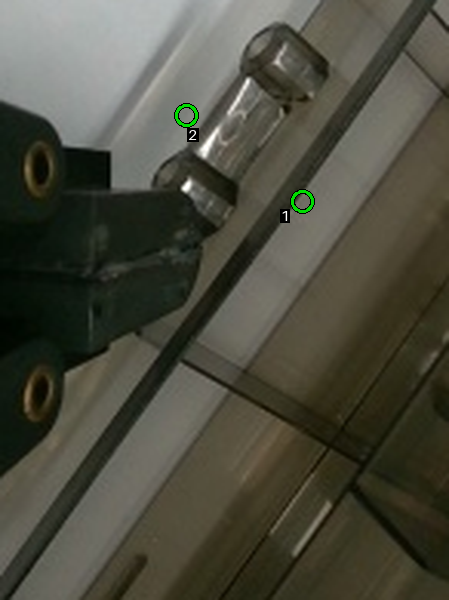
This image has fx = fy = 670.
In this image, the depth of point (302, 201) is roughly 136mm.
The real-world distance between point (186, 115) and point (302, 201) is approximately 32mm.
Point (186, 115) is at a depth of 118mm.
